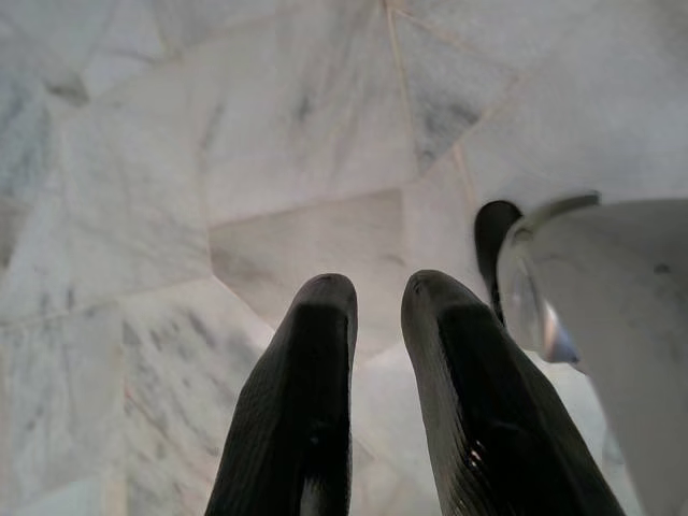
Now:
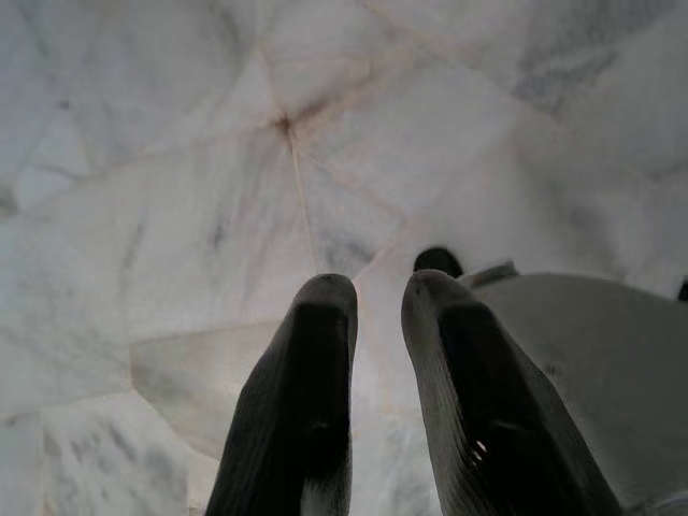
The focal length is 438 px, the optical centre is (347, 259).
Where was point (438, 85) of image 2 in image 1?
out of view
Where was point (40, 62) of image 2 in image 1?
out of view
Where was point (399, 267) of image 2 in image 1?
[507, 126]
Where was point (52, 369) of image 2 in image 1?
[128, 259]
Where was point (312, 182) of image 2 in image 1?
[410, 42]
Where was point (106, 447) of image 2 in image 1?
[186, 334]
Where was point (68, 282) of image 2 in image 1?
[143, 170]
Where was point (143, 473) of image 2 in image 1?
[224, 358]
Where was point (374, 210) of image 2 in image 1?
[480, 67]
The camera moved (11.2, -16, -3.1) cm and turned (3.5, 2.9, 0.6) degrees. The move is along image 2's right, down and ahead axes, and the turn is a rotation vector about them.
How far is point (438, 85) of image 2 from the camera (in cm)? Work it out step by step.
Same point in image 1: out of view, so can't triangulate
Depth by eye ≈ 64.9 cm
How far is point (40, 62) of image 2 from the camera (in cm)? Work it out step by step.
Same point in image 1: out of view, so can't triangulate
Depth by eye ≈ 89.0 cm
